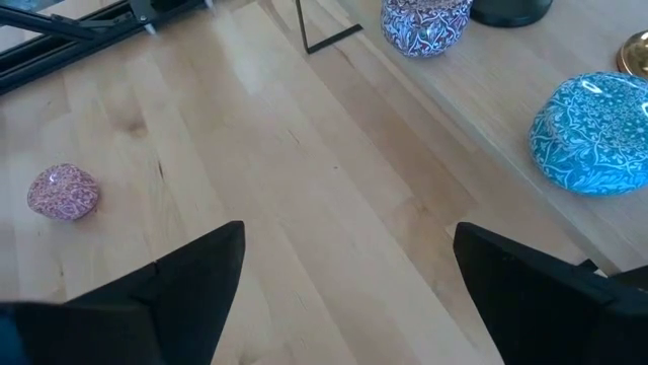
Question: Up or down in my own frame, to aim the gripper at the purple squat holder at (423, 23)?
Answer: The gripper should go up.

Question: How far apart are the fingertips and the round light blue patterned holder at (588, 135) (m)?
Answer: About 0.134 m.

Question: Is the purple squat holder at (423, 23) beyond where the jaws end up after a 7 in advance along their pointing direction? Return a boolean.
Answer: False

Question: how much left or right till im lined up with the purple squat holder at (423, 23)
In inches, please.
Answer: Approximately 2.2 in right.

